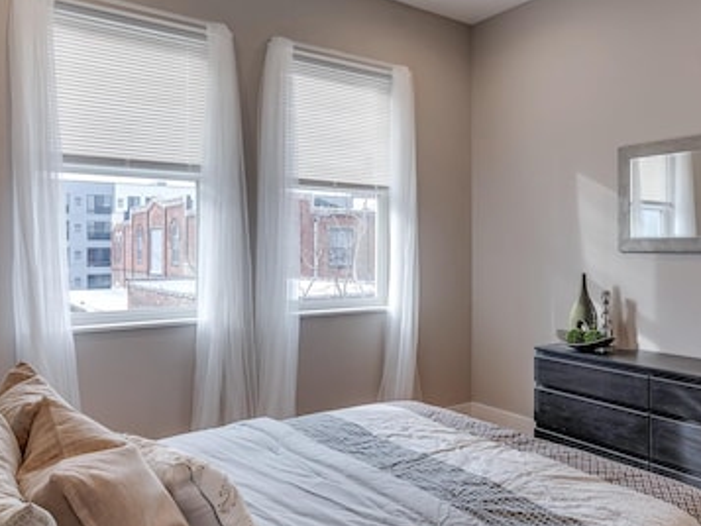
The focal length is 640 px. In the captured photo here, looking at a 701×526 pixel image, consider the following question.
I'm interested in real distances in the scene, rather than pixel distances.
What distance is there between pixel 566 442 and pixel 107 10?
3139 millimetres

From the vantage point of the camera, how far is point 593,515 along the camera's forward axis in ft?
5.04

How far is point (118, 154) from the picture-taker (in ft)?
10.7

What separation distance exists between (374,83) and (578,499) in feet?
9.90

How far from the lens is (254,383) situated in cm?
358

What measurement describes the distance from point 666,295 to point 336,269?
6.28ft

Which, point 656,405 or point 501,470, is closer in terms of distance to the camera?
point 501,470

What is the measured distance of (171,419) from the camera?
341 cm

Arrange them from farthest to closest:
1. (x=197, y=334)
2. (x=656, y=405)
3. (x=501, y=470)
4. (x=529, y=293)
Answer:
(x=529, y=293), (x=197, y=334), (x=656, y=405), (x=501, y=470)

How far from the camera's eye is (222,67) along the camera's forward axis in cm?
342

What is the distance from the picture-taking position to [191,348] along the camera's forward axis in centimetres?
347

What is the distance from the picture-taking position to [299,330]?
378 centimetres

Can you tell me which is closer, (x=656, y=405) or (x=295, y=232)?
(x=656, y=405)

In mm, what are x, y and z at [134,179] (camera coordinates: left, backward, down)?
(1080, -3348, -425)

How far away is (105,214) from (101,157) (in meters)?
0.29

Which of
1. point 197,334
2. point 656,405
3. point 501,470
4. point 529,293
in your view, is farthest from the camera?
point 529,293

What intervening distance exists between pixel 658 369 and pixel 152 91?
281 centimetres

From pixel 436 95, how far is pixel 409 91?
1.06 feet

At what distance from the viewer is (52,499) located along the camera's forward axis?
1.06 meters

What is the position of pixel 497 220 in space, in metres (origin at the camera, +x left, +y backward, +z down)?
(-1.02, -4.32, -0.29)

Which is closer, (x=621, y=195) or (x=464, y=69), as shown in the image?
(x=621, y=195)

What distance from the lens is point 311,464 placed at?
1987 mm

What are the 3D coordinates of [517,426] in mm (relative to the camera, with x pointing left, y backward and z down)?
(-1104, -4160, 1076)
